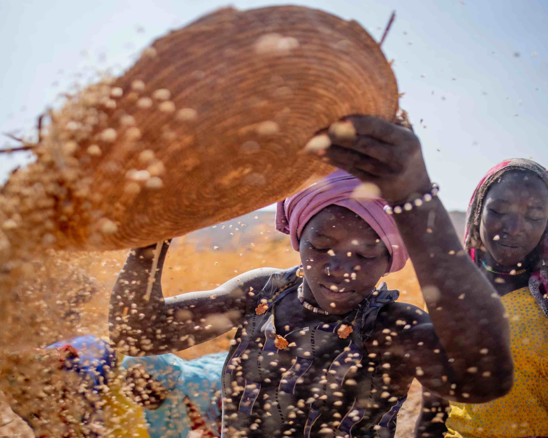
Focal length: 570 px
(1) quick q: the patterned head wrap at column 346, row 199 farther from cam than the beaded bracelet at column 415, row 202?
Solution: Yep.
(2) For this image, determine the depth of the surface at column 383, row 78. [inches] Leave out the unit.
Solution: 26.5
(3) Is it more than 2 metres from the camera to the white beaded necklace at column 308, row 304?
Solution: Nope.
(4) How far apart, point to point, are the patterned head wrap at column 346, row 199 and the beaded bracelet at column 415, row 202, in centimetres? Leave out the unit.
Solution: 23.1
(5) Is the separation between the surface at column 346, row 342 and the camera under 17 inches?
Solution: Nope.
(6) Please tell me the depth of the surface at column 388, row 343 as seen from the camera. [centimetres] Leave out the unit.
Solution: 94.0
